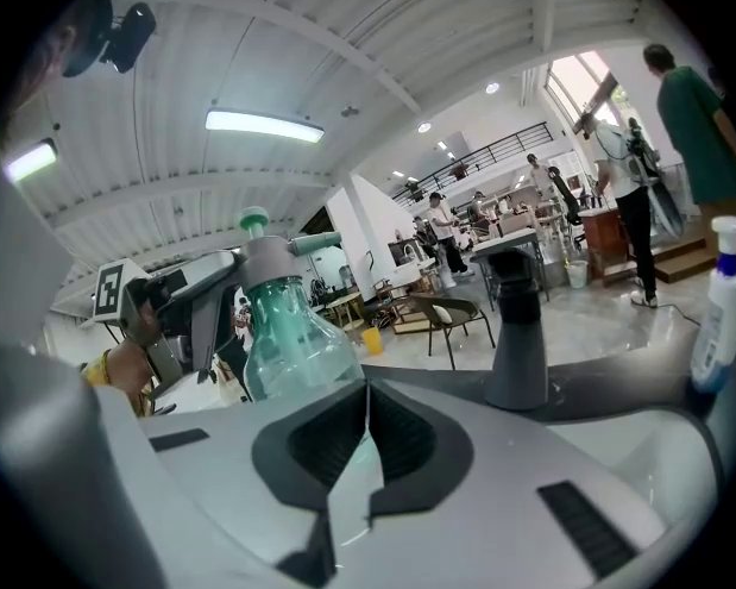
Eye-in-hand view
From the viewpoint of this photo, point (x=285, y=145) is 6.0ft away.
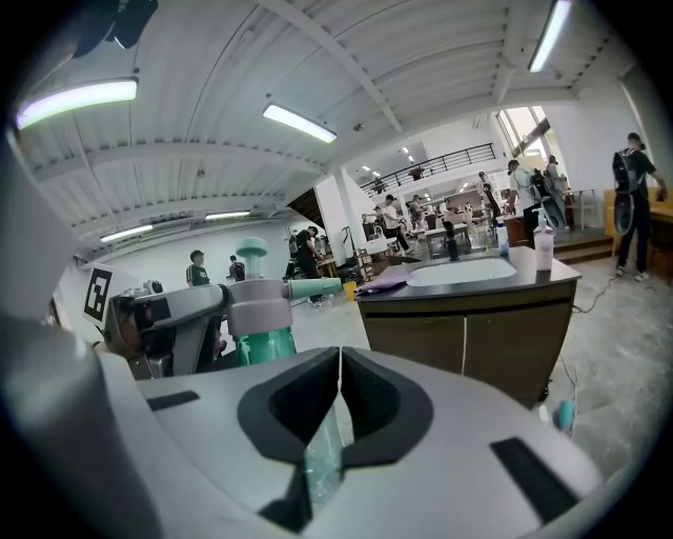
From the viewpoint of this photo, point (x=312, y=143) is 8.2ft away.
